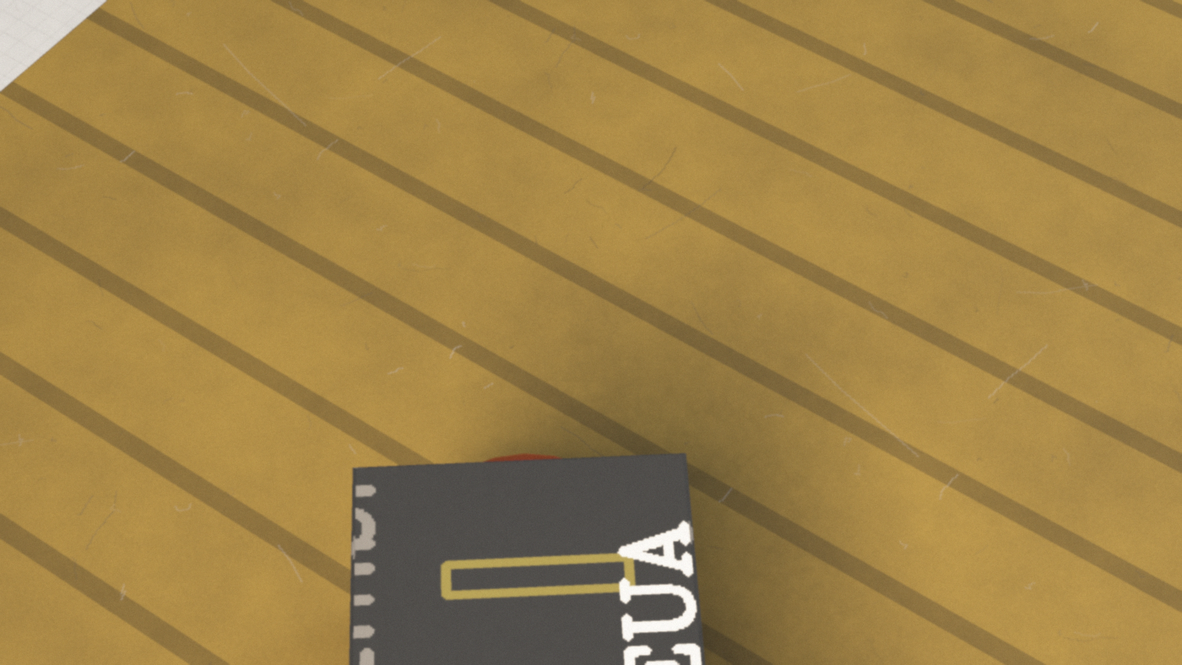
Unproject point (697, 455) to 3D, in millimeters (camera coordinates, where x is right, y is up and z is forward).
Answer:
(30, -35, 635)

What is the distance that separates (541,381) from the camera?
0.651 metres

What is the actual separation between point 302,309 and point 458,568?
25.9 cm

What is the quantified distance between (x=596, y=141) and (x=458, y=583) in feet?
1.013

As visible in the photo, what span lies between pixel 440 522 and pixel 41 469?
24.1cm

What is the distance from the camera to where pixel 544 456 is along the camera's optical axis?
57.0 cm

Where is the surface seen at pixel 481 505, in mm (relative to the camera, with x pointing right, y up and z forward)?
(-21, -33, 430)

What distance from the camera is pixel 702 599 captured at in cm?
60.7

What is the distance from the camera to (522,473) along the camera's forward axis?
17.10 inches

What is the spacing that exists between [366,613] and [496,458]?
155 millimetres

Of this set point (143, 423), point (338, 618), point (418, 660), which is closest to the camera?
point (418, 660)

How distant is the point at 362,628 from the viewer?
414 mm

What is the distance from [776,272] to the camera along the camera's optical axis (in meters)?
0.675

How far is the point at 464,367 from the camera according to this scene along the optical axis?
65.4 cm

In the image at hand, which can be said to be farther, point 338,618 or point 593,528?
point 338,618

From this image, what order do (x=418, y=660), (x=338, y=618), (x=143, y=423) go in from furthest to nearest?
(x=143, y=423)
(x=338, y=618)
(x=418, y=660)

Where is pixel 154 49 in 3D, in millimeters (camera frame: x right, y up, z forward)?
(-142, 92, 733)

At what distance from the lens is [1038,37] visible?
735mm

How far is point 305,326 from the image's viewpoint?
66.4 cm

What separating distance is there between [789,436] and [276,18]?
0.232 m

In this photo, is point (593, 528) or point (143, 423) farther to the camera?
point (143, 423)

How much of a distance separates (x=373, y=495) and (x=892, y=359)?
0.260 m

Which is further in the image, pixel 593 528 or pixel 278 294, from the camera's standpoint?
pixel 278 294
